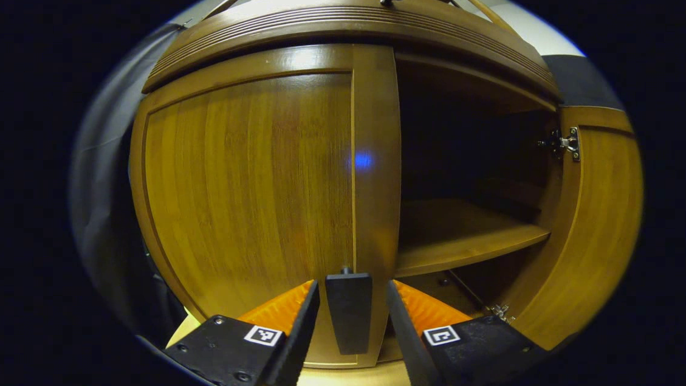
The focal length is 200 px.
What's the distance to the spot at pixel (250, 205) from the camera position (millimetres)? approximately 138 mm
What's the distance to the spot at pixel (251, 179) from the camera position (millimetres)? approximately 134 mm
What's the distance to the spot at pixel (217, 294) from the camera position (millimetres)? approximately 158 mm
What's the distance to the spot at pixel (260, 285) from the camera position (millimetres)? approximately 154 mm
